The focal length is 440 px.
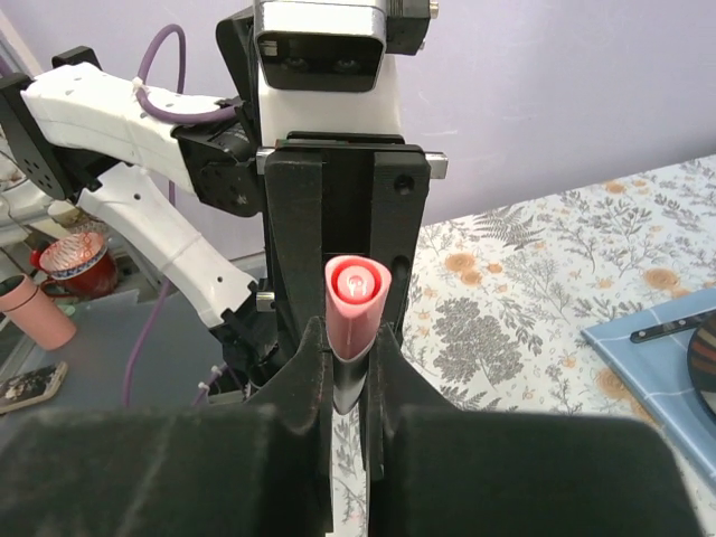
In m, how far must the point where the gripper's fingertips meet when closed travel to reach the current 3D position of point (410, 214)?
0.05

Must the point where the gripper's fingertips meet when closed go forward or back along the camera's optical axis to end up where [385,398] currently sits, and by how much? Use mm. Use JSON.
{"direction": "back", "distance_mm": 67}

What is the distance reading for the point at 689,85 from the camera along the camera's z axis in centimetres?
69.8

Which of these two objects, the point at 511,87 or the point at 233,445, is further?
the point at 511,87

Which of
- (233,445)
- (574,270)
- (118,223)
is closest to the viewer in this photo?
(233,445)

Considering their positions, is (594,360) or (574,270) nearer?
(594,360)

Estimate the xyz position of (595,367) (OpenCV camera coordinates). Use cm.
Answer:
(26.9, 10.7, 49.5)

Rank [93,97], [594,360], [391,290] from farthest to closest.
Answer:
[594,360] → [93,97] → [391,290]

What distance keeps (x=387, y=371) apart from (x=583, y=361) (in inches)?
19.19

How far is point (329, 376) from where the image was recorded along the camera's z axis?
95 mm

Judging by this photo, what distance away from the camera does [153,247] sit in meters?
0.46

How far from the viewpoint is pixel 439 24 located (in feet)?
2.02

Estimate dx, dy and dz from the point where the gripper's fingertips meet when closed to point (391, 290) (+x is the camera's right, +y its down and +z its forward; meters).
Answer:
(0.014, -0.012, 0.028)

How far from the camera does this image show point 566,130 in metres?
0.73

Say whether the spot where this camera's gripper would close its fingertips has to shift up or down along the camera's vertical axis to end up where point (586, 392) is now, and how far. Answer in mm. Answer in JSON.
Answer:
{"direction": "down", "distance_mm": 110}

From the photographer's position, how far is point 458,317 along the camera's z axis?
23.74 inches

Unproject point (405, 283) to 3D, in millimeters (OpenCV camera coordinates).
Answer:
(19, 4, 179)

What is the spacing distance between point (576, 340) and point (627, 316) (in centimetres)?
6.9

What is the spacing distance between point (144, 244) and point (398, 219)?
372mm

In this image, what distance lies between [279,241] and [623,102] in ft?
2.48

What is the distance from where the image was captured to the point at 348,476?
0.47 m

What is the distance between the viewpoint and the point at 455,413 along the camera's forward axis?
0.114 feet

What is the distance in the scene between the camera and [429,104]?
2.256ft

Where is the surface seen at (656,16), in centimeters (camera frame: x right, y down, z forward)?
(43.2, -37.3, 63.1)

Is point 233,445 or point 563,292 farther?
point 563,292

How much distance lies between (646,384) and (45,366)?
2.926 feet

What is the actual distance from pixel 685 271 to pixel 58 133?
28.28 inches
